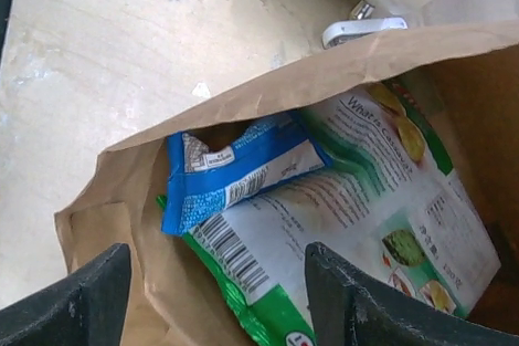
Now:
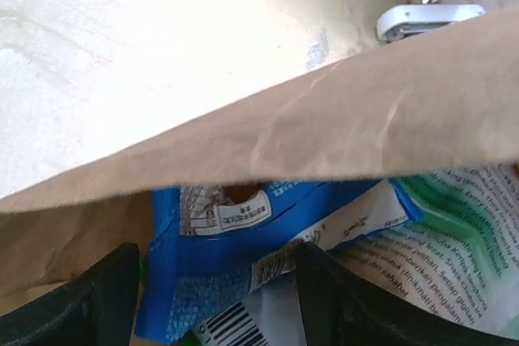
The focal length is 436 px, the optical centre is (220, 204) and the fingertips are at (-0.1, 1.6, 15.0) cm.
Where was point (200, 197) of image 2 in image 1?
[195, 150]
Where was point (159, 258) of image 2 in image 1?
[174, 186]
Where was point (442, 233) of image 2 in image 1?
[342, 171]
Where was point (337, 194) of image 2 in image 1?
[275, 147]
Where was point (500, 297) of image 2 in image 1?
[379, 207]
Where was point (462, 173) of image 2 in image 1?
[358, 135]
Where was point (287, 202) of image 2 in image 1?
[244, 152]
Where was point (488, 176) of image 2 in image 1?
[374, 136]
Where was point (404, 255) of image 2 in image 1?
[319, 184]
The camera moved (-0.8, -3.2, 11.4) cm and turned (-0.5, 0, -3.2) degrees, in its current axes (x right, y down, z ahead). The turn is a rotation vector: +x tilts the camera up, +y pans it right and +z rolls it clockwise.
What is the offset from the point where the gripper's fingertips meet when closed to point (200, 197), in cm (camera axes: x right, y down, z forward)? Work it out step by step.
In image 1: (195, 150)
Lens distortion: small
With the camera's turn undone = (195, 150) rotated by (0.5, 0, 3.2) degrees = (198, 145)
Disparity in y = 145 - 197 = -52 px
Pixels from centre = 145 - 204 = -59 px
Depth = (focal length * move down - pixels from centre * move ahead) / disparity = (436 * (-3.2) - (-59) * 11.4) / (-52) = (-1395.2 - (-672.6)) / (-52) = -722.6 / (-52) = 13.9 cm
Right of the camera = (x - centre x) * depth / focal length = (200 - 220) * 13.9 / 436 = -0.6 cm
Down from the camera = (y - centre y) * depth / focal length = (197 - 204) * 13.9 / 436 = -0.2 cm
From the fingertips = (right, down, depth) - fingertips = (-0.6, -0.2, 13.9) - (-0.1, 1.6, 15.0) = (-0.5, -1.8, -1.1) cm
Would closing now pinch that exact spot? no
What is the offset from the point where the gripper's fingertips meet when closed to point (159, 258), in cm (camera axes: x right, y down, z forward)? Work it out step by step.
In image 1: (174, 186)
Lens distortion: small
With the camera's turn undone = (174, 186) rotated by (0.5, 0, 3.2) degrees = (175, 180)
Disparity in y = 180 - 258 = -78 px
Pixels from centre = 180 - 204 = -24 px
Depth = (focal length * move down - pixels from centre * move ahead) / disparity = (436 * (-3.2) - (-24) * 11.4) / (-78) = (-1395.2 - (-273.6)) / (-78) = -1121.6 / (-78) = 14.4 cm
Right of the camera = (x - centre x) * depth / focal length = (159 - 220) * 14.4 / 436 = -2.0 cm
Down from the camera = (y - centre y) * depth / focal length = (258 - 204) * 14.4 / 436 = 1.8 cm
From the fingertips = (right, down, depth) - fingertips = (-2.0, 1.8, 14.4) - (-0.1, 1.6, 15.0) = (-1.9, 0.2, -0.6) cm
Would closing now pinch that exact spot? yes
